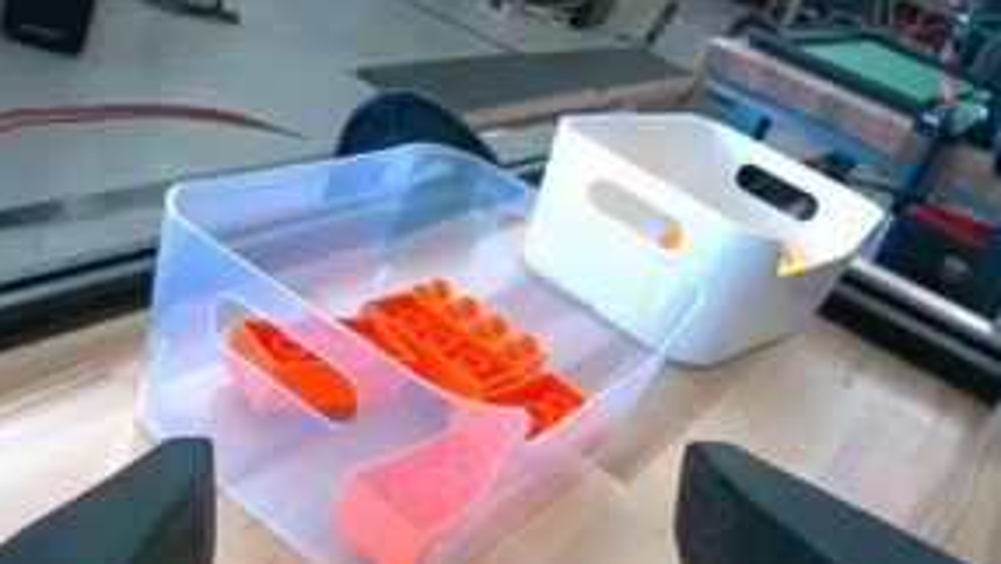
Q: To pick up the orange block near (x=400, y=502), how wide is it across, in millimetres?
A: 29
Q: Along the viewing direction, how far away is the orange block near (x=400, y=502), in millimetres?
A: 332
